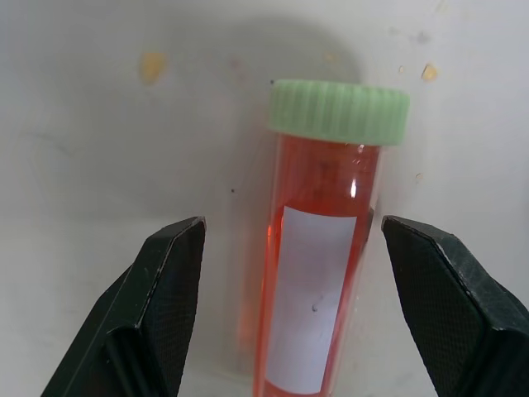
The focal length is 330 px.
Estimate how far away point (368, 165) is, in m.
0.089
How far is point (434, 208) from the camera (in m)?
0.108
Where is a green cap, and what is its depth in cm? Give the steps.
Location: (336, 112)
Edge pixels: (270, 104), (405, 120)
Size in the image = sqrt((405 - 270)^2 + (120 - 104)^2) = 136 px
Actual size ≈ 3.5 cm
Distance = focal length * actual size / size in the image = 330 * 3.5 / 136 = 8.5 cm
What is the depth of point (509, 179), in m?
0.105
